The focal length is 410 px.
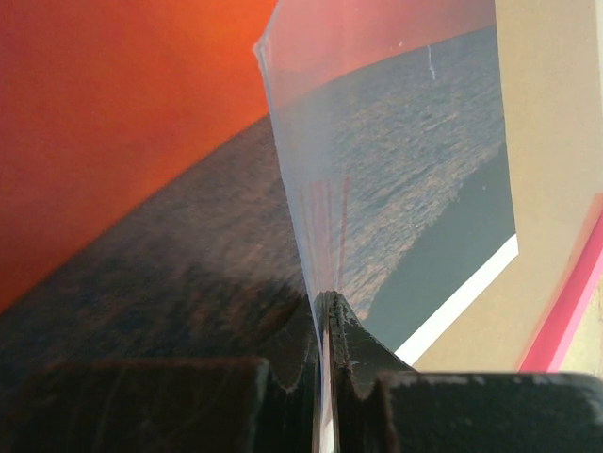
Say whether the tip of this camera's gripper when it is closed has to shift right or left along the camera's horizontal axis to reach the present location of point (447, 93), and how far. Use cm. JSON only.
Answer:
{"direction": "right", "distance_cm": 6.5}

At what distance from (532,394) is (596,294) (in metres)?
0.496

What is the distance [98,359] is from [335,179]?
0.335 ft

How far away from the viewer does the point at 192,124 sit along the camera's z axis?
0.127 m

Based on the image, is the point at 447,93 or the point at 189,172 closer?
the point at 189,172

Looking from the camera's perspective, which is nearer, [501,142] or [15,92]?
[15,92]

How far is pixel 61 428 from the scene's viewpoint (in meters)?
0.032

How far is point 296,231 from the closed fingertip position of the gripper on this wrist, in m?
0.030

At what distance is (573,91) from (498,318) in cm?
18.6

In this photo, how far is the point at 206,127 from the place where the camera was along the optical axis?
0.427ft

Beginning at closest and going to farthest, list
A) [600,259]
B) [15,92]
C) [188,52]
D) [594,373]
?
[15,92] < [188,52] < [600,259] < [594,373]

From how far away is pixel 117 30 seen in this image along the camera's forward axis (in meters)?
0.110

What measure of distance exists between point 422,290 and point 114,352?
0.148 m

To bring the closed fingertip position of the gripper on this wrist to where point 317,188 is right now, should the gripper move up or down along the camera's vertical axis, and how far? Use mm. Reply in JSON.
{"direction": "up", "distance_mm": 43}

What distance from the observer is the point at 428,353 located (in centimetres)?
21.9

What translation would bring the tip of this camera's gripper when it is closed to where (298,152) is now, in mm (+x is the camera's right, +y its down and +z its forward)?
(-10, -56, 5)

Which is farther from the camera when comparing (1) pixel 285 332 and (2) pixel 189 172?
(2) pixel 189 172

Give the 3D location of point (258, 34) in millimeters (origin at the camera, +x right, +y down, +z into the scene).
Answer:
(-14, -63, 136)

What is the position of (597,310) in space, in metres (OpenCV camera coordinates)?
(0.329, 0.094, 0.426)

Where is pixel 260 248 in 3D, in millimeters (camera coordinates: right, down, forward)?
(-14, 8, 148)

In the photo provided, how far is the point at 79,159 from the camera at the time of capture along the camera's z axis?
109 millimetres

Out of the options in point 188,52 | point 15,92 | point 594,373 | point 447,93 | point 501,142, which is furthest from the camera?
point 594,373

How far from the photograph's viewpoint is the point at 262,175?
0.144 m

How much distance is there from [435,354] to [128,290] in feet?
0.558

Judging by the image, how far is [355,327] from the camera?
104 mm

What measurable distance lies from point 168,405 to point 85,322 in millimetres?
98

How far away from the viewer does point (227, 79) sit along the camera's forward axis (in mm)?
131
